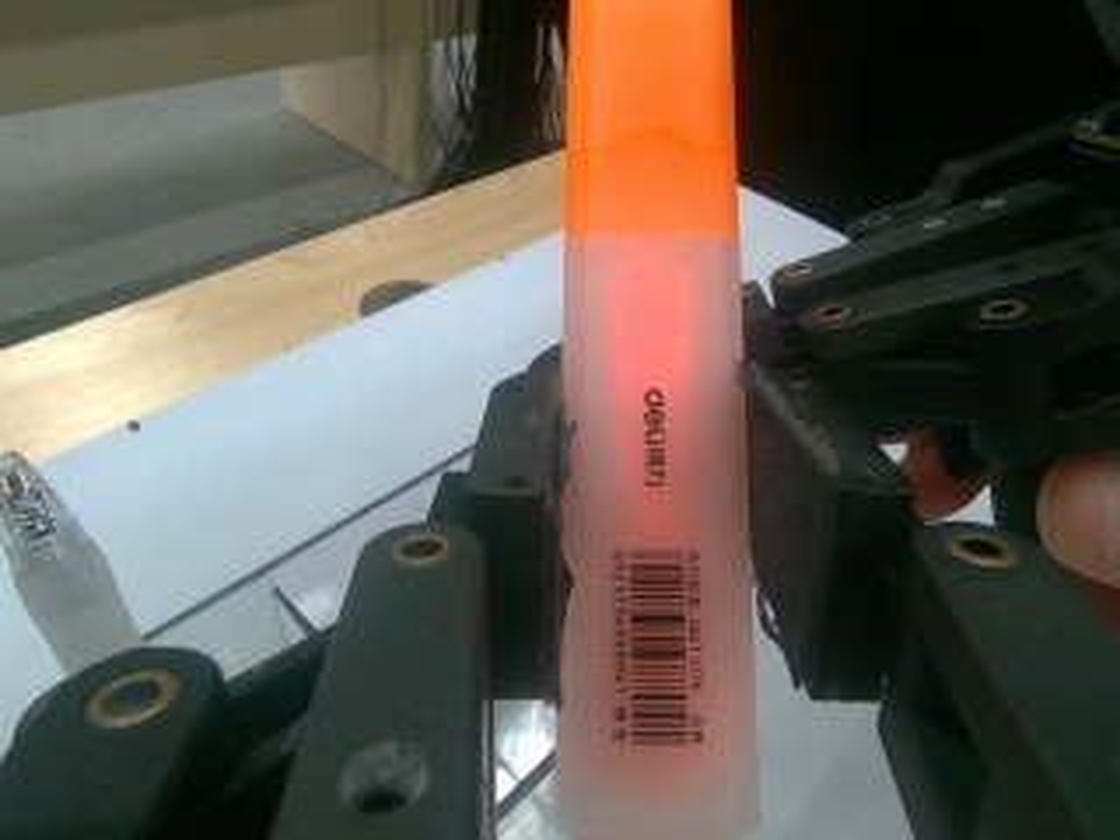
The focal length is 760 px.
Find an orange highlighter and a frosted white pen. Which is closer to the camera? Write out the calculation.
Orange highlighter: pixel (652, 778), depth ≈ 8.4 cm
Frosted white pen: pixel (61, 568), depth ≈ 10.7 cm
Depths: 8.4 < 10.7
Closer to the camera: orange highlighter
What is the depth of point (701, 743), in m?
0.085
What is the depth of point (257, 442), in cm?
29.9
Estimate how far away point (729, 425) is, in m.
0.093
